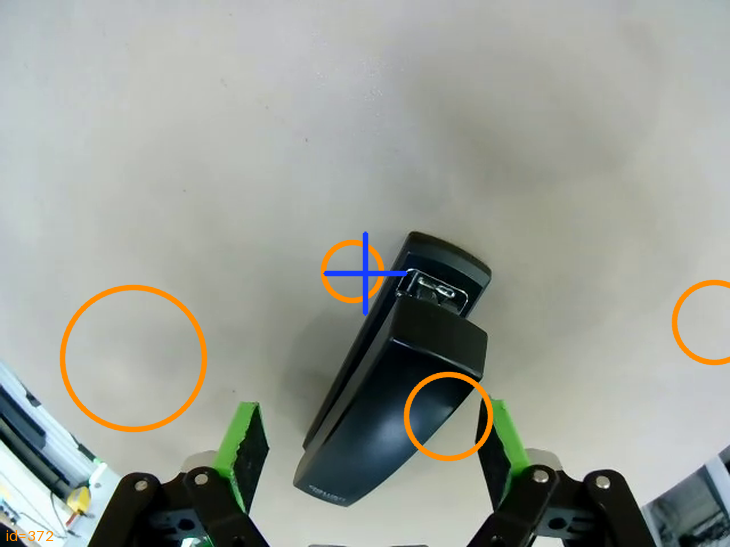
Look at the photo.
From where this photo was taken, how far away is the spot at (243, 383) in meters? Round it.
0.19
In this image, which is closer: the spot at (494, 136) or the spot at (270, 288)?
spot at (494, 136)
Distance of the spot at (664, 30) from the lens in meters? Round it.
0.10
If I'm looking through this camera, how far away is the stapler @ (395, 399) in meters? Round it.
0.11
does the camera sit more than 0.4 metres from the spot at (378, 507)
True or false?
False.
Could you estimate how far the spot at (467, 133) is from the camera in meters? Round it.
0.13
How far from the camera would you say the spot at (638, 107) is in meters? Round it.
0.11
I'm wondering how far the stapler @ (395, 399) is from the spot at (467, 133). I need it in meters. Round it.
0.09
